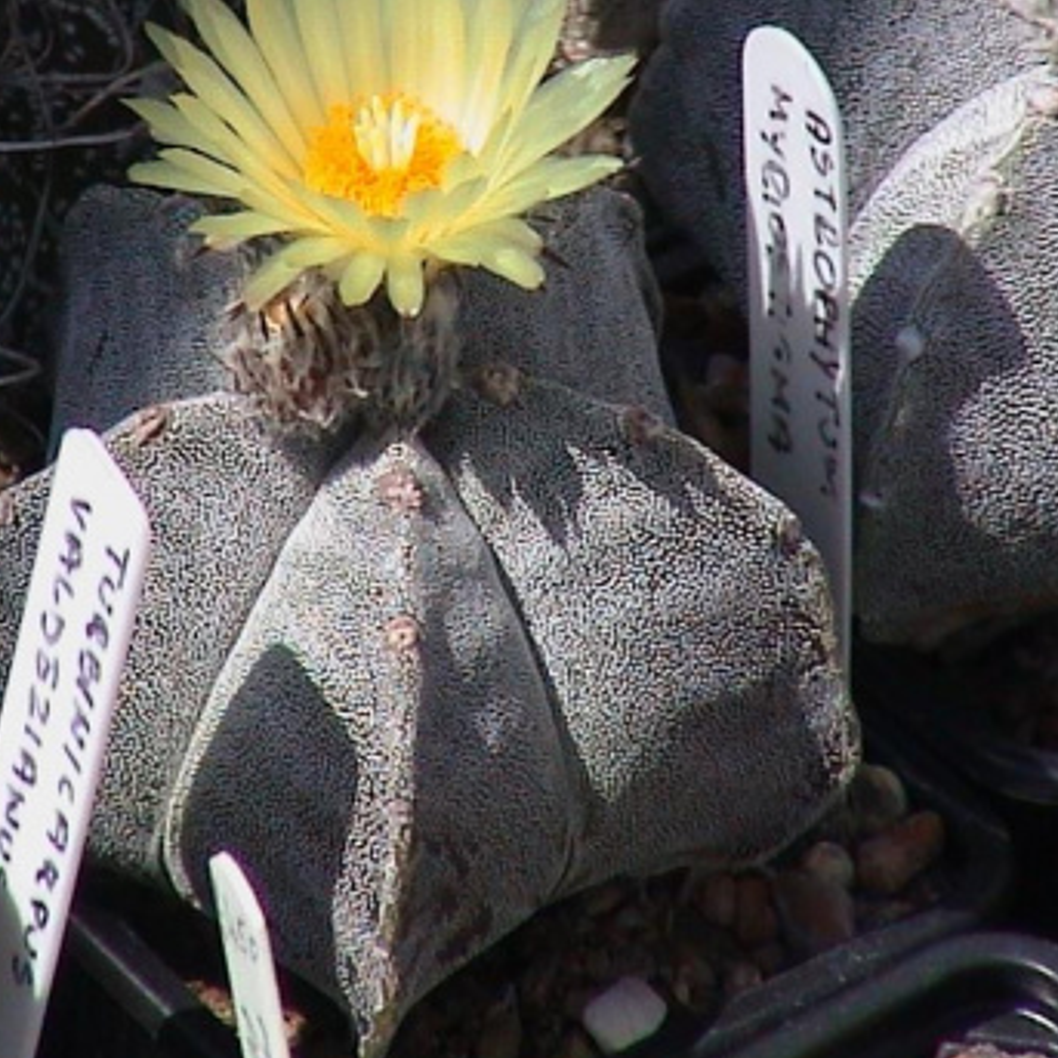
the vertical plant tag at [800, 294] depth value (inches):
20
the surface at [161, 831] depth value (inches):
18
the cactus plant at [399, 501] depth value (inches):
18
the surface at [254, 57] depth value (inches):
18
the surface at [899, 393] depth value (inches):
20
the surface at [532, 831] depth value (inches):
18
